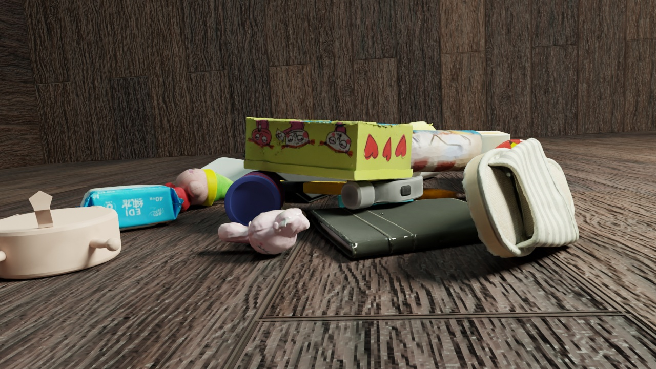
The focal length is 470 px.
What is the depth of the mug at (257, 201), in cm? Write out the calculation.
Opposite edges: (225, 210), (281, 183)
Real size ~ 8.7 cm
Apparent size = sqrt((281 - 225)**2 + (210 - 183)**2) = 62 px
Distance = focal length * real size / apparent size = 470 * 8.7 / 62 = 66.0 cm
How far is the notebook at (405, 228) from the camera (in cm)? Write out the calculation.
Opposite edges: (319, 231), (472, 218)
Real size ~ 18.3 cm
Apparent size = sqrt((472 - 319)**2 + (231 - 218)**2) = 154 px
Distance = focal length * real size / apparent size = 470 * 18.3 / 154 = 55.9 cm
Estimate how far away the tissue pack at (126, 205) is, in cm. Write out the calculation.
Opposite edges: (80, 206), (183, 199)
Real size ~ 15.3 cm
Apparent size = sqrt((183 - 80)**2 + (206 - 199)**2) = 103 px
Distance = focal length * real size / apparent size = 470 * 15.3 / 103 = 69.8 cm
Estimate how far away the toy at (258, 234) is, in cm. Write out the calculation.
Opposite edges: (222, 240), (308, 219)
Real size ~ 9.6 cm
Apparent size = sqrt((308 - 222)**2 + (240 - 219)**2) = 89 px
Distance = focal length * real size / apparent size = 470 * 9.6 / 89 = 50.7 cm
